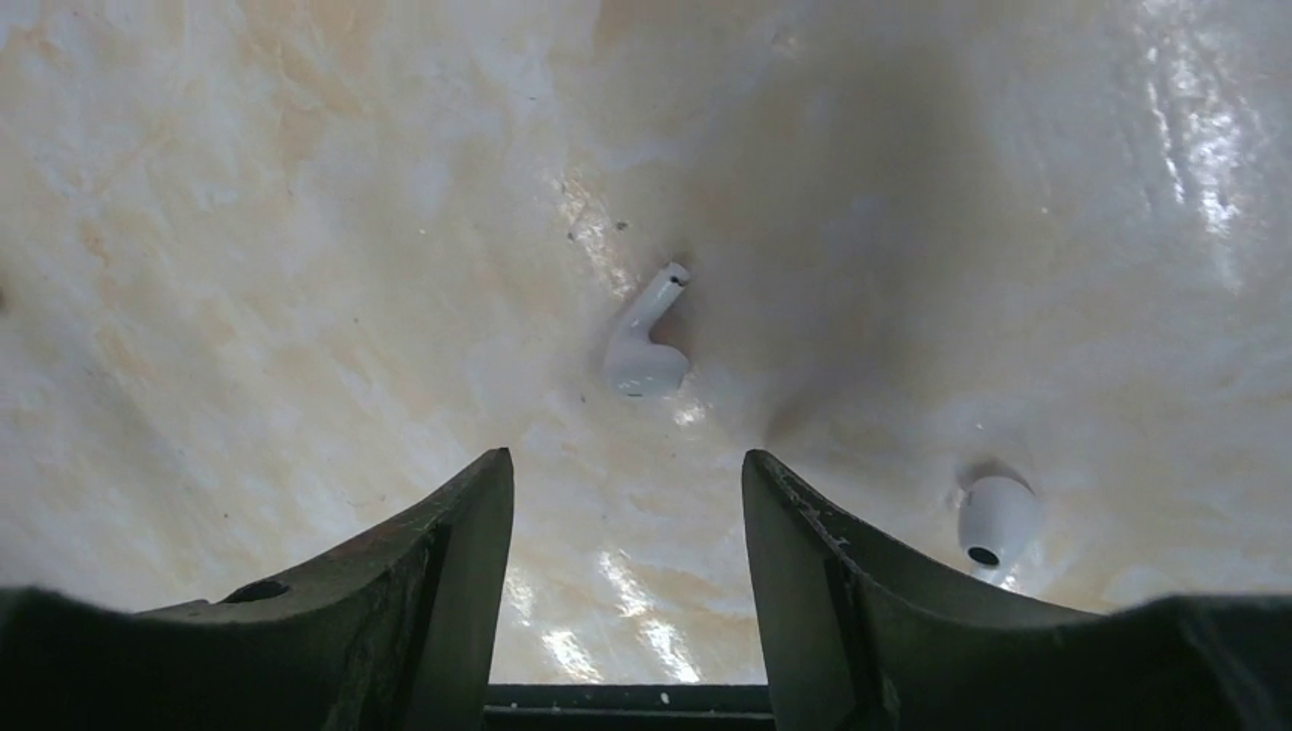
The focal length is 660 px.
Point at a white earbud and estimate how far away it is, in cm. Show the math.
Pixel: (648, 366)
Endpoints: (646, 287), (646, 395)
Size in pixels = 395 − 287 = 108 px
True size ≈ 2.5 cm
Depth = focal length × true size / size in pixels = 660 × 2.5 / 108 = 15.3 cm
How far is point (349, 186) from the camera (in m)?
0.160
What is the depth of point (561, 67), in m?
0.126
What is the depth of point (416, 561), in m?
0.085
